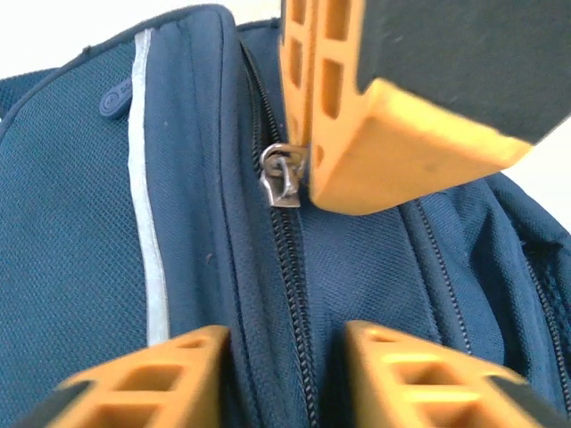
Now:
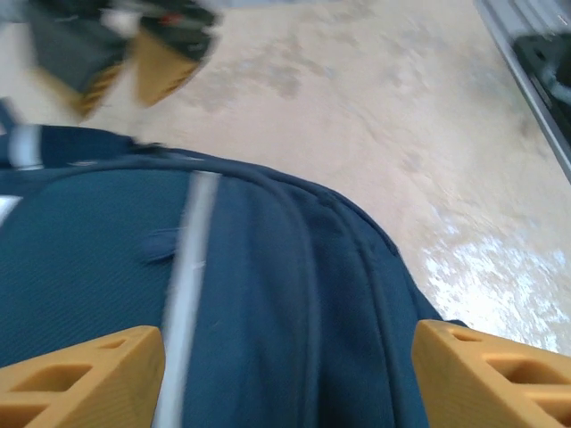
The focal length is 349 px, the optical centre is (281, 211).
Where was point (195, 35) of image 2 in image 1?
out of view
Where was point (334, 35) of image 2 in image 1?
out of view
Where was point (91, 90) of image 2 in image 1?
moved
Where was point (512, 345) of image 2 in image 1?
on the gripper
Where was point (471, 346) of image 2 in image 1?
on the gripper
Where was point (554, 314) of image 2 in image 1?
out of view
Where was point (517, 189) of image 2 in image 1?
out of view
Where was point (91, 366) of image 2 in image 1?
on the gripper
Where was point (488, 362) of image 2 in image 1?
on the gripper
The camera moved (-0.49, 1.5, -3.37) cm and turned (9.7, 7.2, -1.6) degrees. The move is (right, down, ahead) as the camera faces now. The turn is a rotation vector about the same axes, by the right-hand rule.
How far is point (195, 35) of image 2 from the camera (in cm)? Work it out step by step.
In image 1: out of view, so can't triangulate
Depth ≈ 25.4 cm
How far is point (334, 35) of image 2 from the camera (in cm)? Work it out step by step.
In image 1: out of view, so can't triangulate
Depth ≈ 44.6 cm
